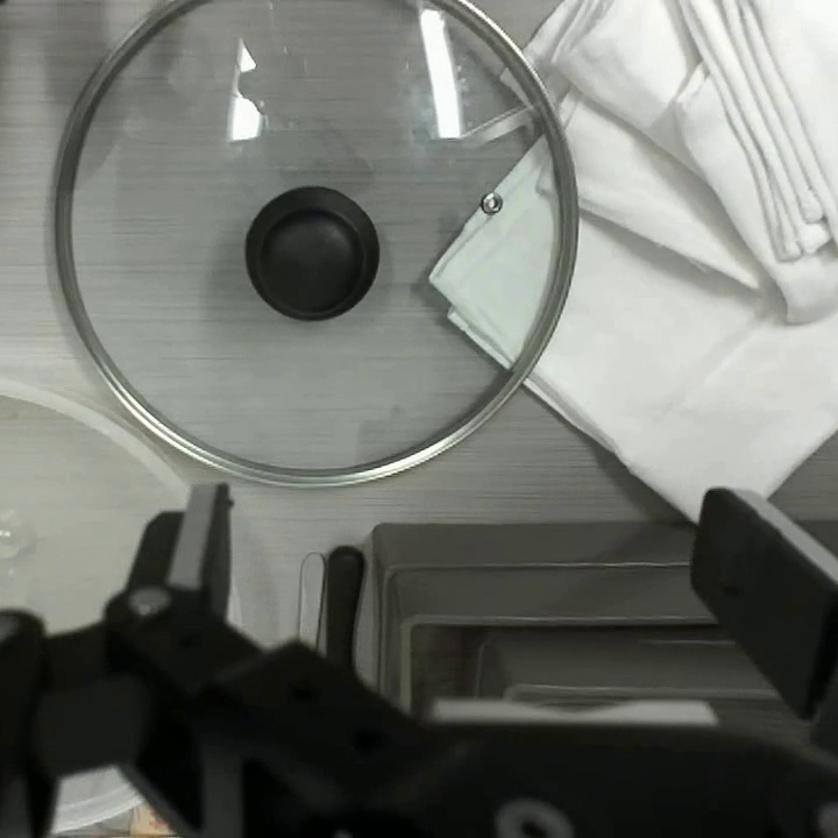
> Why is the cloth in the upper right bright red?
It isn't red; the cloth there is white.
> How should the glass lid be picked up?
Grip it by the knob in its centre and lift it gently, since glass can break.
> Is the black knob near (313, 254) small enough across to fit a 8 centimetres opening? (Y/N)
Y
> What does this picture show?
A robot gripper is above a grey surface with a round glass lid, folded white cloth, a dark grey tray-like object, a knife-like utensil with a black handle, and part of a translucent round item.
